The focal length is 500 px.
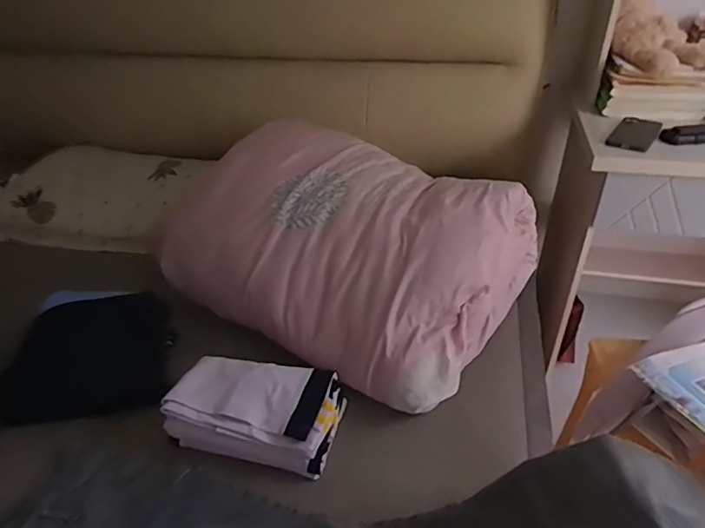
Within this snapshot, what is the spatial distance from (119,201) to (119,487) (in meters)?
0.794

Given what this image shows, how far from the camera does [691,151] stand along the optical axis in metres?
0.998

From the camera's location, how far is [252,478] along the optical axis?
0.745 m

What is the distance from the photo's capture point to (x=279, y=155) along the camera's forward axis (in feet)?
3.433

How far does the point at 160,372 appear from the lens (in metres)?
0.928

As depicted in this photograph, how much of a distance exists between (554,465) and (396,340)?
1.033ft

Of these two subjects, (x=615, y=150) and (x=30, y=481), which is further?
(x=615, y=150)

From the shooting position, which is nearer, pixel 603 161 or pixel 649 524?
pixel 649 524

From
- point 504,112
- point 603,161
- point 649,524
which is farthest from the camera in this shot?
point 504,112

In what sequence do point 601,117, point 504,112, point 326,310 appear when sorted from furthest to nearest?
1. point 504,112
2. point 601,117
3. point 326,310

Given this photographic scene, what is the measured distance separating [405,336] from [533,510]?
331mm

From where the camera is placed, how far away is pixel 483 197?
0.912 m

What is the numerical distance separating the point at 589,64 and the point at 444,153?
0.450 metres

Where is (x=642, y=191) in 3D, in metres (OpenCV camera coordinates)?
(0.595, -0.149, 1.032)

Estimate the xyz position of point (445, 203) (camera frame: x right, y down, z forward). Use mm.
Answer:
(170, -110, 916)

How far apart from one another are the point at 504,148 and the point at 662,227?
1.779 ft

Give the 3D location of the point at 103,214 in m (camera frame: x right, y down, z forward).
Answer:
(-0.641, -0.129, 1.296)

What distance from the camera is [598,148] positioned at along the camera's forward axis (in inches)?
40.83

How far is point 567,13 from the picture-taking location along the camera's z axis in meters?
1.293

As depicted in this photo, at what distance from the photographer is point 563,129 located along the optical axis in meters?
1.454

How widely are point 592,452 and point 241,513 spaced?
465 millimetres

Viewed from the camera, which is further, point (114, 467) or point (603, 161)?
point (603, 161)

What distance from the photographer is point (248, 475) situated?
75.0cm
